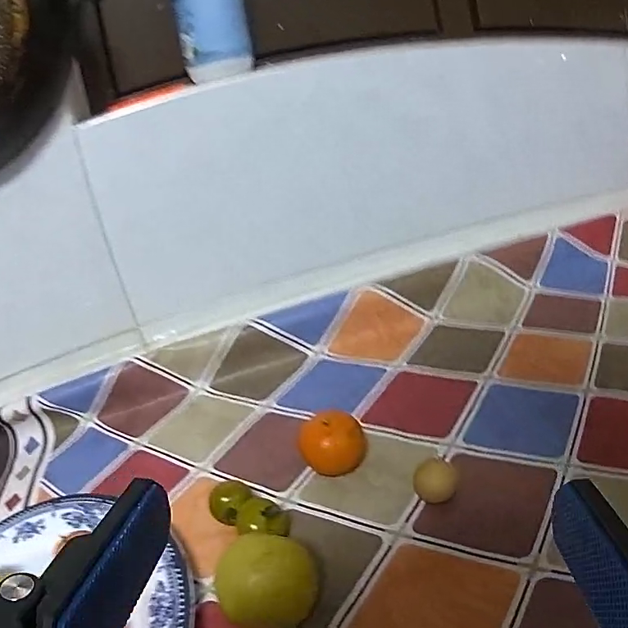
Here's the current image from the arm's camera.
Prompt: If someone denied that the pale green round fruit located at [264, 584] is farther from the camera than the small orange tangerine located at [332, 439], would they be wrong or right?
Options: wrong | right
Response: right

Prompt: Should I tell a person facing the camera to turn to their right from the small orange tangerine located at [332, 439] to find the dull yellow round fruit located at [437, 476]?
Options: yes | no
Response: no

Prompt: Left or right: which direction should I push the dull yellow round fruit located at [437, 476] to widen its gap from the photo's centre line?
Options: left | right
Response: right

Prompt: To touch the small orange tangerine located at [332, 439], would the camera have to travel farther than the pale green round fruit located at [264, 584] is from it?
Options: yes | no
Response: yes

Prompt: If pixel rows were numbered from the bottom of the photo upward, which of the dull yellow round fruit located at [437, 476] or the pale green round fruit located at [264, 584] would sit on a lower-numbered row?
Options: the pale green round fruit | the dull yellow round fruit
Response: the pale green round fruit

